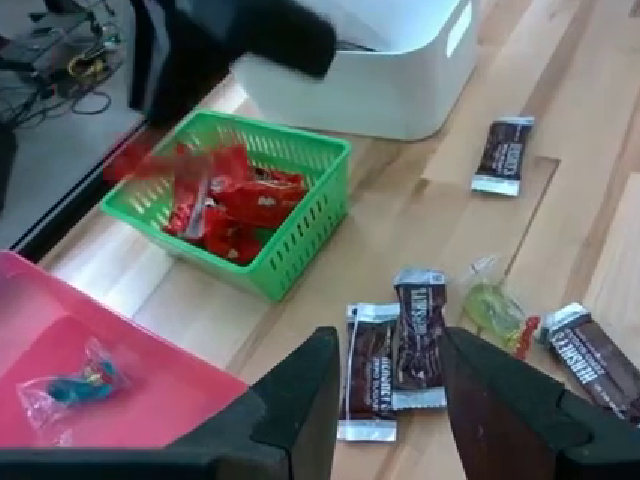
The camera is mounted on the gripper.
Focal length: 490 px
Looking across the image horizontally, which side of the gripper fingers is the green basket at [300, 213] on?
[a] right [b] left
[b] left
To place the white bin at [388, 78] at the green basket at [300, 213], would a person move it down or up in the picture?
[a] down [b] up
[a] down
